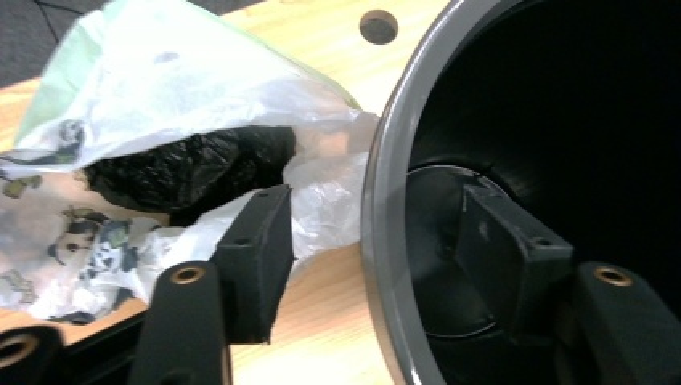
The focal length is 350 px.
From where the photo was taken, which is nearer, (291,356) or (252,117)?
(252,117)

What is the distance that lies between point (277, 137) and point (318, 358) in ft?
0.735

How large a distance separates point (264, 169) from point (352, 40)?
0.204 meters

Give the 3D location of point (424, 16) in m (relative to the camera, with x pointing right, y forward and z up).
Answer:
(0.105, 0.434, 0.221)

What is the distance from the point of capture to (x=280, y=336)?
1.147 feet

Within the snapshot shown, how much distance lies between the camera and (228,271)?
73 mm

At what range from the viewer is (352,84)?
0.387m

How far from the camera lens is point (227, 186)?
0.972ft

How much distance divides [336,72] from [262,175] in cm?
16.0

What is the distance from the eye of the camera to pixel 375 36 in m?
0.412

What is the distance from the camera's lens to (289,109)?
224 mm

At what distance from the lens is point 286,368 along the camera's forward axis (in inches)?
13.49

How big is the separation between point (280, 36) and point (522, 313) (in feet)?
1.281

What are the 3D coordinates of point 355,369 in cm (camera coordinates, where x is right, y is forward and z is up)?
(1.5, 35.4, -18.0)

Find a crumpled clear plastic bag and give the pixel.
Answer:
(167, 105)

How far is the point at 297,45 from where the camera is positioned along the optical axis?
1.279ft
